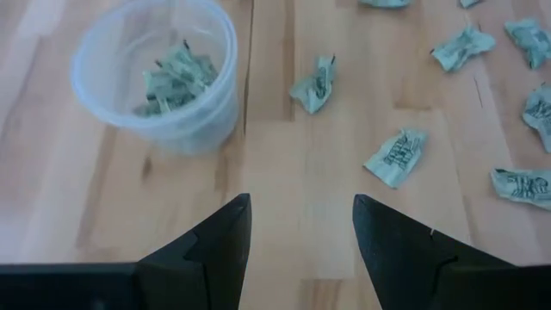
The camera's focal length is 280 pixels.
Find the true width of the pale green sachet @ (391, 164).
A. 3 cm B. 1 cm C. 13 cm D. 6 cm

A

